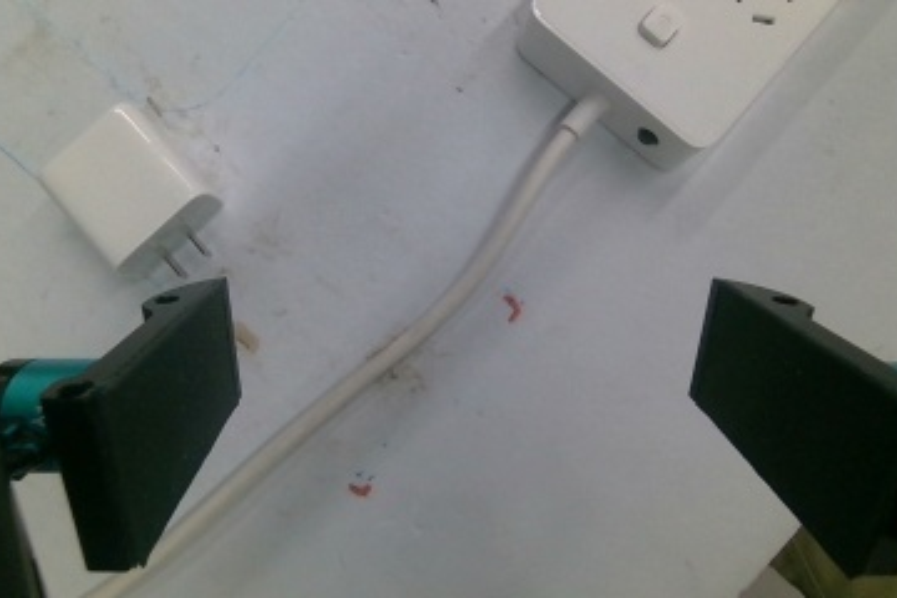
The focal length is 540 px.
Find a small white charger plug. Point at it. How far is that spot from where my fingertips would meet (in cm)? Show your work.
Where the fingertips would meet: pixel (462, 335), depth ≈ 11.4 cm
Small white charger plug: pixel (133, 188), depth ≈ 20.1 cm
Forward = object depth - fingertip depth = 20.1 - 11.4 = 8.7 cm
Right of the fingertips ≈ -11.5 cm
Down from the fingertips ≈ -4.9 cm
Total distance = √(forward² + right² + down²) = √(8.7² + (-11.5)² + (-4.9)²) = 15.2 cm
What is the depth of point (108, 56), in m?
0.231
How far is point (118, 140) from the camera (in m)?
0.202
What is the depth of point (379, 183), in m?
0.225
